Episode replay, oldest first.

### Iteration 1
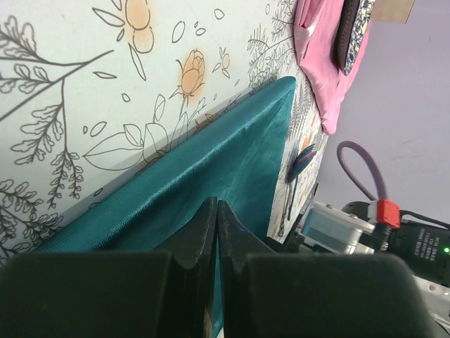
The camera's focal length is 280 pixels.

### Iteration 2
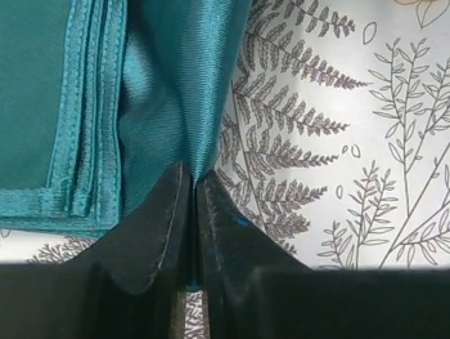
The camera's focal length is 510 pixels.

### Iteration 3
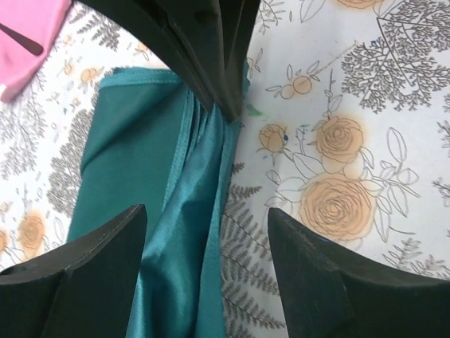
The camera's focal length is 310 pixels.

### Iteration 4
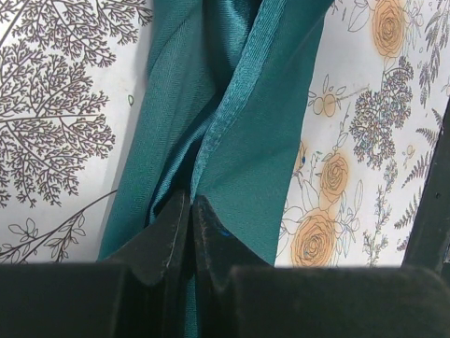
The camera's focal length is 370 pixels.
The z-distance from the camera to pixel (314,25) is 6 inches.
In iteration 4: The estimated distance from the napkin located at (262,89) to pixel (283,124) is 1 inch.
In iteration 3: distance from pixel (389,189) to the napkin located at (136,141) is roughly 6 inches
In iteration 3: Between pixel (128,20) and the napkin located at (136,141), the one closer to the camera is pixel (128,20).
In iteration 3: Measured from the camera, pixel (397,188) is 7 inches away.
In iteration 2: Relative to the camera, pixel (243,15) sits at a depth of 6 inches.
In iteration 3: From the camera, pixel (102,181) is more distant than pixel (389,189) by 2 inches.
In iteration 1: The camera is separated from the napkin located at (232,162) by 7 inches.
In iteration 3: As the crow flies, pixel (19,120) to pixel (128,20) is 9 inches.
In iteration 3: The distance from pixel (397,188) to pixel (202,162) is 4 inches.
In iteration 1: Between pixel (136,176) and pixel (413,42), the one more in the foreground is pixel (136,176).
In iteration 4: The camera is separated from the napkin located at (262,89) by 6 inches.
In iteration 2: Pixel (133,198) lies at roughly 7 inches from the camera.
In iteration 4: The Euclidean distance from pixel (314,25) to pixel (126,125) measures 3 inches.
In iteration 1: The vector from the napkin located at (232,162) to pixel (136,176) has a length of 3 inches.
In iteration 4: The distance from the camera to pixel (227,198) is 6 inches.
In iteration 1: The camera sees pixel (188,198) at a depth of 5 inches.
